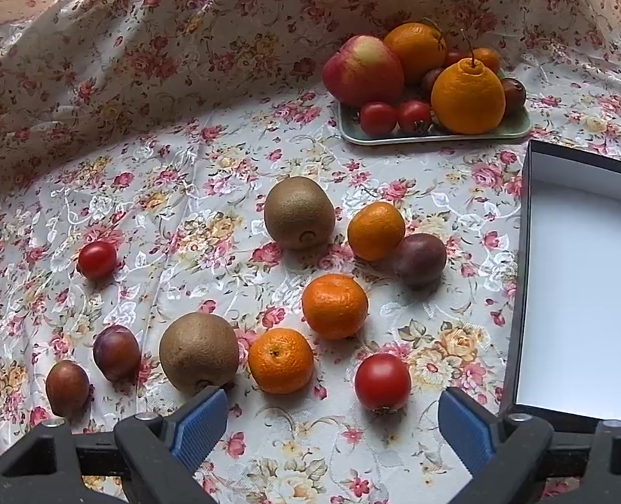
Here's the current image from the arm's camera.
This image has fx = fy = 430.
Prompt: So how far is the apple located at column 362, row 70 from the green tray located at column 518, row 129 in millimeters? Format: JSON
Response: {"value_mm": 154}

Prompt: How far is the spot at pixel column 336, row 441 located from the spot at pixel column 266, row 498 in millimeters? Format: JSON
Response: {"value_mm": 55}

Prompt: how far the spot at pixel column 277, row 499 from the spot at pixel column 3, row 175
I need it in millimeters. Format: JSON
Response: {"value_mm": 535}

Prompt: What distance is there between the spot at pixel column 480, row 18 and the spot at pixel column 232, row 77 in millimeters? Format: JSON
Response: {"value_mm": 290}

